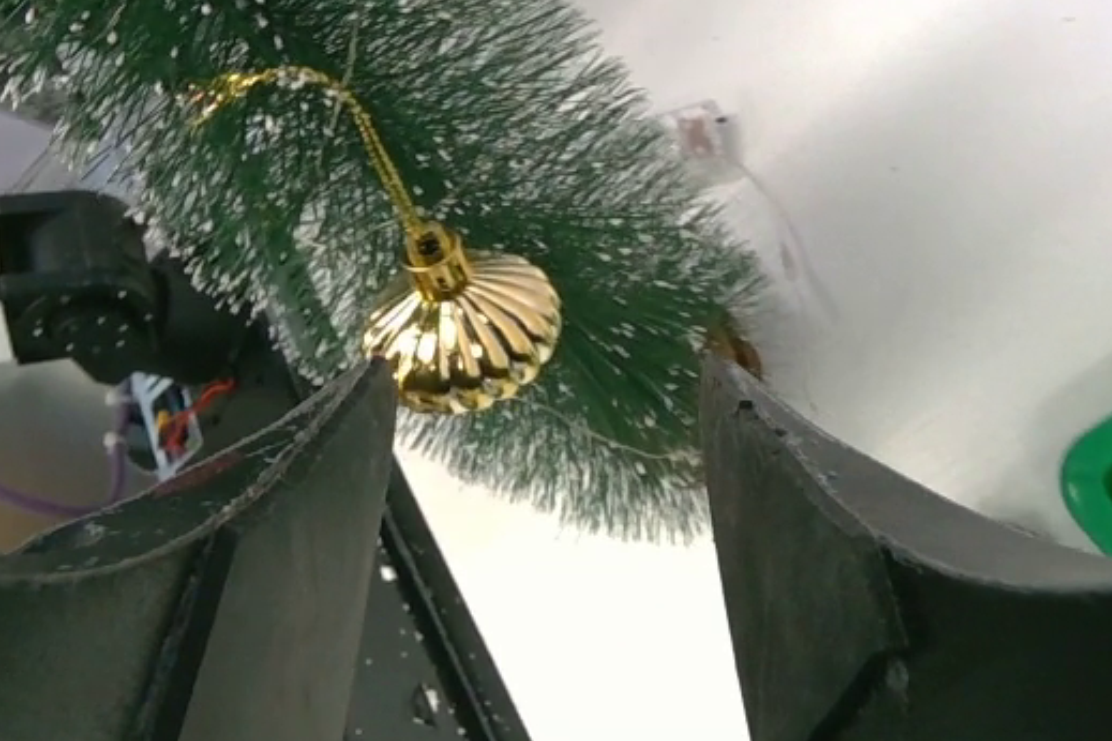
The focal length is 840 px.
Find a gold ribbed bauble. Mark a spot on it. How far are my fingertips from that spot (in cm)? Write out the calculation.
Where the fingertips would meet: at (548, 378), depth ≈ 14.9 cm
Gold ribbed bauble: at (468, 322), depth ≈ 15.5 cm
Ahead = object depth − fingertip depth = 15.5 − 14.9 = 0.6 cm
Right of the fingertips ≈ -1.5 cm
Down from the fingertips ≈ -0.9 cm
Straight-line distance = √(ahead² + right² + down²) = √(0.6² + (-1.5)² + (-0.9)²) = 1.8 cm
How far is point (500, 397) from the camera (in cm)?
16.0
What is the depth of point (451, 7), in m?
0.170
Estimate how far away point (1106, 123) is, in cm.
33.1
